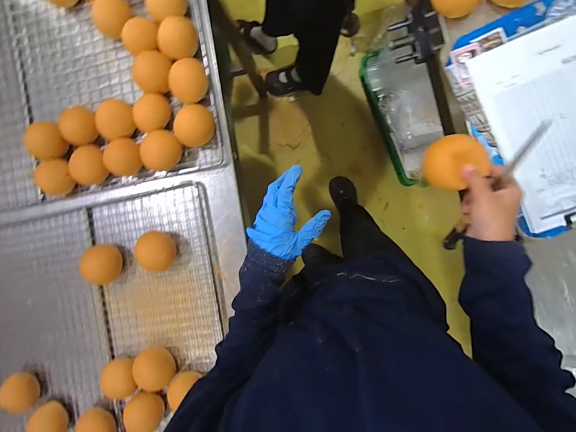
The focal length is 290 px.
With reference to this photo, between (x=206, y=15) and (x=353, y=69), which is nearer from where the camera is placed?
(x=206, y=15)

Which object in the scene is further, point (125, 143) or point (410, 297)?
point (125, 143)

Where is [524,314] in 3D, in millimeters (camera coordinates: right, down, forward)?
(272, 114, 331)

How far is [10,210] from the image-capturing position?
2.139 ft

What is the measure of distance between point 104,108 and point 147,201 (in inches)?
7.78

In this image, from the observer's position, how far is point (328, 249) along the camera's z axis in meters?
1.340

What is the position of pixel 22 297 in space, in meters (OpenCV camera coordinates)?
(-0.606, 0.185, 0.655)

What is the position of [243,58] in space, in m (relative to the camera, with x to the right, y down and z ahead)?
(-0.177, -0.622, 1.135)

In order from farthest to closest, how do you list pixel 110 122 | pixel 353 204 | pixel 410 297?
pixel 353 204 > pixel 110 122 > pixel 410 297

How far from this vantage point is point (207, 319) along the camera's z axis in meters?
0.585

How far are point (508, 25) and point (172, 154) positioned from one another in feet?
2.058

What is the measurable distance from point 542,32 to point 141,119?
2.330 feet

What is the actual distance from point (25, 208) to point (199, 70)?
513 millimetres

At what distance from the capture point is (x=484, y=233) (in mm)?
354

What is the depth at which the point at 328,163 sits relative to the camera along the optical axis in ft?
4.657

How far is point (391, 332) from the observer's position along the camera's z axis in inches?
12.10

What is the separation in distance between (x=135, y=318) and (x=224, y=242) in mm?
249

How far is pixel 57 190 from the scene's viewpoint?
2.050 feet

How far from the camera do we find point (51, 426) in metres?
0.617

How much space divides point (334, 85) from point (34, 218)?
3.923ft

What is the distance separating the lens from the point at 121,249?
612 mm

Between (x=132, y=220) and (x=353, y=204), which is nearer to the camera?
(x=132, y=220)

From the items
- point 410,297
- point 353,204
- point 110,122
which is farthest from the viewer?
point 353,204
